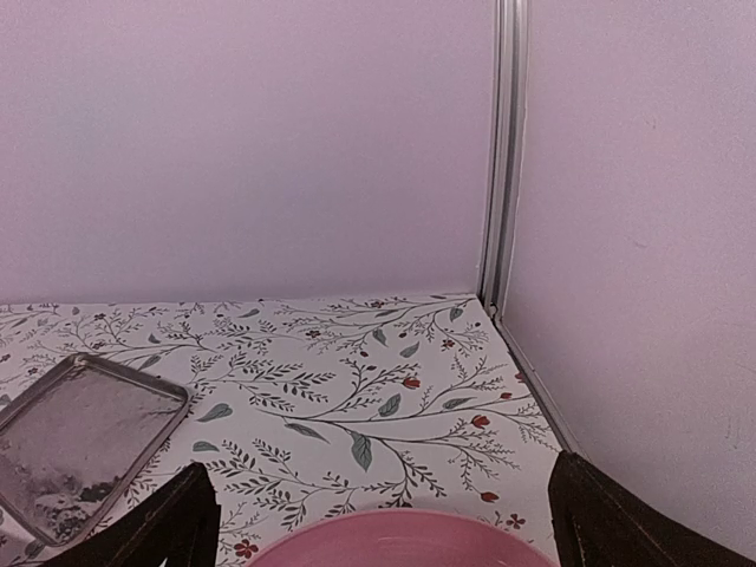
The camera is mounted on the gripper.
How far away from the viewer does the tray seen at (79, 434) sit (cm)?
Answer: 26.6 centimetres
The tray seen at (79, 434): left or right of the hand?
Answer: left
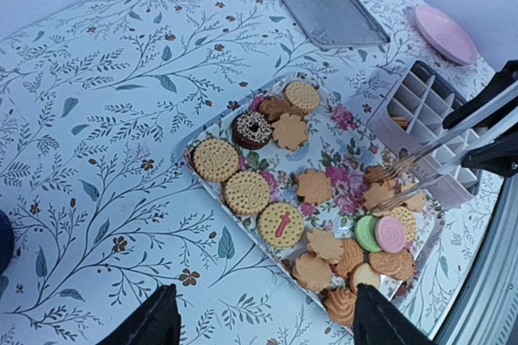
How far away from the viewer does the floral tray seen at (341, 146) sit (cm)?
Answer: 37.2 centimetres
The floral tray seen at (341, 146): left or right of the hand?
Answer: right
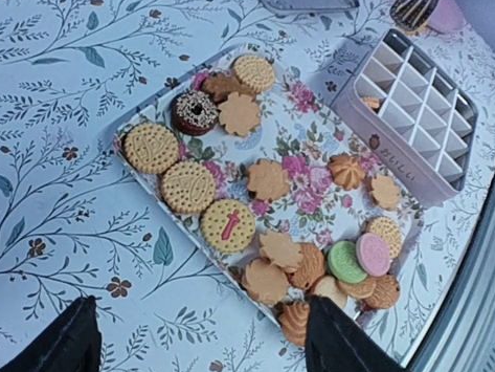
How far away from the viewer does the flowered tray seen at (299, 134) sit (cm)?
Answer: 37.1 centimetres
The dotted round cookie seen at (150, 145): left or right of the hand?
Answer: left
